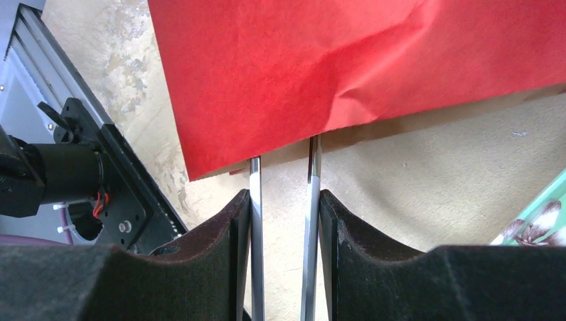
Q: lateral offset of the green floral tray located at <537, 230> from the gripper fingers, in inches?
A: 5.2 in right.
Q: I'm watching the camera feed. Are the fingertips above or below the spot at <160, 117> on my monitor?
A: Below.
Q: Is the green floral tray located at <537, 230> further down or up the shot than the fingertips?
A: Down.
